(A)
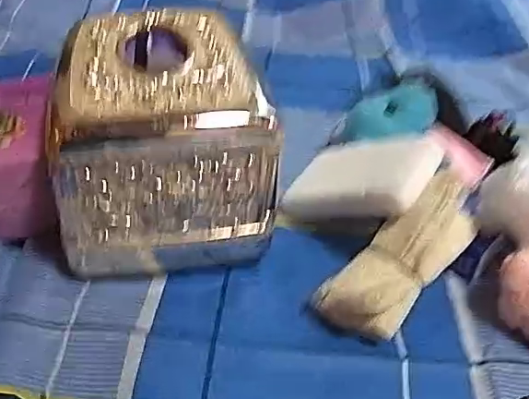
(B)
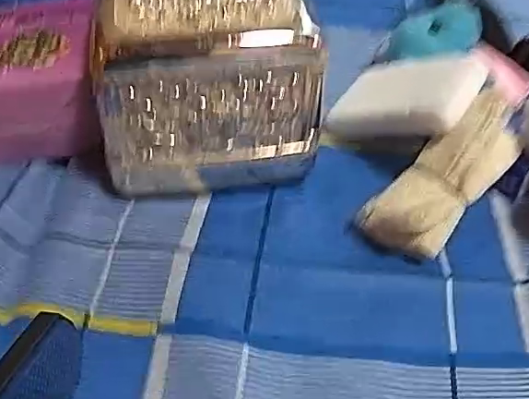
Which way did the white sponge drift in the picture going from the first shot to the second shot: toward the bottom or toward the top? toward the top
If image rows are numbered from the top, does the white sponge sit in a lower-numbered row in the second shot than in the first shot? yes
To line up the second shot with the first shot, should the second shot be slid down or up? down
